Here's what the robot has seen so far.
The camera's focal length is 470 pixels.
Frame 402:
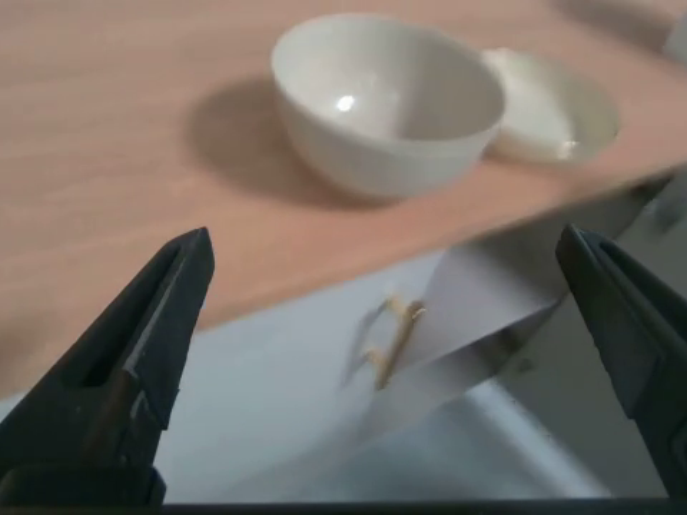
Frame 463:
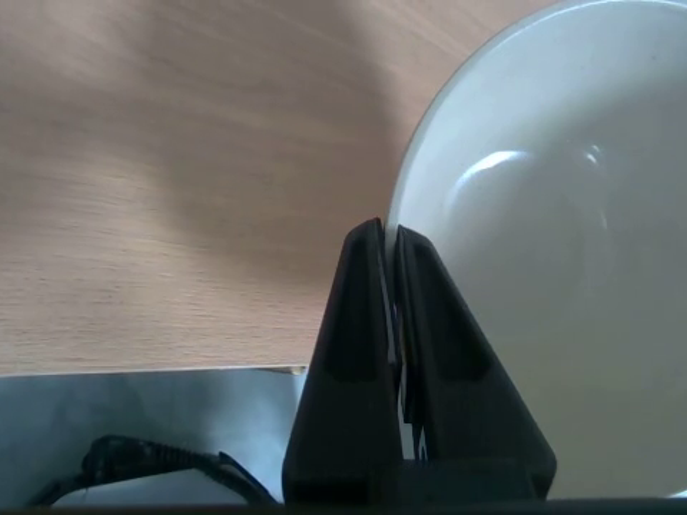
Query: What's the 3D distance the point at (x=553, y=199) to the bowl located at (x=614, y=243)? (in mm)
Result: Approx. 32 mm.
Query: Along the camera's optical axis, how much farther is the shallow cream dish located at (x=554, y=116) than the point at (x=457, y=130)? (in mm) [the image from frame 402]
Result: Approx. 86 mm.
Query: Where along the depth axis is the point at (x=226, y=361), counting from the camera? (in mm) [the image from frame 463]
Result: Approx. 165 mm.
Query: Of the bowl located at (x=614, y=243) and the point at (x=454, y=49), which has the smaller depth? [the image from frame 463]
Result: The bowl located at (x=614, y=243).
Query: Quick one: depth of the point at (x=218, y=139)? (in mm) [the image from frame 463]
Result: Approx. 177 mm.
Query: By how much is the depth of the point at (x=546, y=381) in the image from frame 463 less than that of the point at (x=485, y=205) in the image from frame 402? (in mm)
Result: 137 mm.
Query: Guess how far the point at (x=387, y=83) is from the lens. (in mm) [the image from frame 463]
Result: Approx. 243 mm.
